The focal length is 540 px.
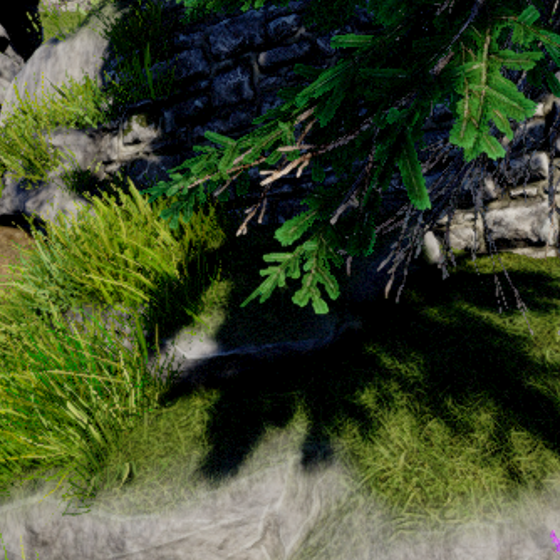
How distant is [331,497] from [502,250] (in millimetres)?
3083

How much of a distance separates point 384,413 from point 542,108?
3321 millimetres

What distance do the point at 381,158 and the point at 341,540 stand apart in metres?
2.89

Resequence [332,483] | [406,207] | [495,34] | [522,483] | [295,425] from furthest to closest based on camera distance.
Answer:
[295,425]
[332,483]
[522,483]
[406,207]
[495,34]

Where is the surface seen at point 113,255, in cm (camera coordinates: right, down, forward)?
(-144, -24, 481)

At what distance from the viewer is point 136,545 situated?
379 cm

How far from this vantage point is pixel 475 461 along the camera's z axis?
3528 mm

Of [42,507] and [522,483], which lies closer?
[522,483]

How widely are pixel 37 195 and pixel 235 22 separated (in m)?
3.32

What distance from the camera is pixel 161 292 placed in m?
4.51

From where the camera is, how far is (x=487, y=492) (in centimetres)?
340

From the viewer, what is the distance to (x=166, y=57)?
6.58 metres

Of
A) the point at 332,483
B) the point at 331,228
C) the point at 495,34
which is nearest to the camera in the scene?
the point at 331,228

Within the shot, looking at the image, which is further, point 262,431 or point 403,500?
point 262,431

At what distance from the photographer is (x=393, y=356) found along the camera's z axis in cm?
422

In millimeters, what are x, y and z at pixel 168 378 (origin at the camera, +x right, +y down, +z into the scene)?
(-850, 733, 4392)

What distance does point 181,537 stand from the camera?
12.3 feet

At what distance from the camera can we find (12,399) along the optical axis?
3.98 m

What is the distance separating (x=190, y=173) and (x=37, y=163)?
17.9 ft

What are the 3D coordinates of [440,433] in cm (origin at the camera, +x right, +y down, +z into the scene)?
(109, 101, 369)

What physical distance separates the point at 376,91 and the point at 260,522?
10.3 feet

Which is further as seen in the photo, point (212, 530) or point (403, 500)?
point (212, 530)

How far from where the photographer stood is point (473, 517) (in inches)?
131
